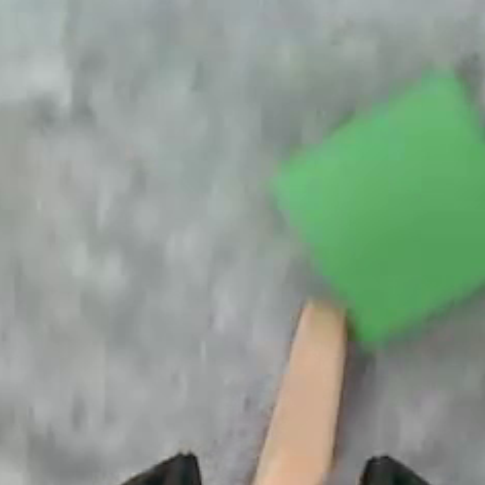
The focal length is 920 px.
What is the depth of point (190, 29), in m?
0.161
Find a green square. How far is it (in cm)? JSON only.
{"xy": [409, 216], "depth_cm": 16.0}
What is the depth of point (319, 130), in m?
0.165
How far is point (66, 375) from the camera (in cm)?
17.1
